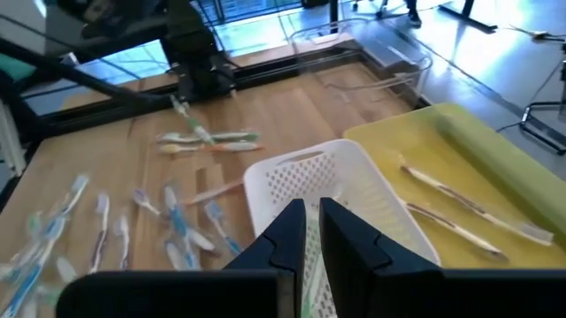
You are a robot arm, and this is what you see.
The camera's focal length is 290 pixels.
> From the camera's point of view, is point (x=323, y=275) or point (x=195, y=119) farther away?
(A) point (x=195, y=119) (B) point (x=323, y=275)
(A) point (x=195, y=119)
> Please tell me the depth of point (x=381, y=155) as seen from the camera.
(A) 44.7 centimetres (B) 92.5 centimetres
(A) 44.7 centimetres
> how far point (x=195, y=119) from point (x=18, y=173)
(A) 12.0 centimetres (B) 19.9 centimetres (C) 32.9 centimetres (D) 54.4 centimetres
(C) 32.9 centimetres
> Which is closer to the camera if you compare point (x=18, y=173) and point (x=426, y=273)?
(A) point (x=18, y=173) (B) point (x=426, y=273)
(B) point (x=426, y=273)
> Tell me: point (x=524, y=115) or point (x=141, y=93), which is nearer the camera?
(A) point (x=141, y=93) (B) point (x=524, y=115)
(A) point (x=141, y=93)
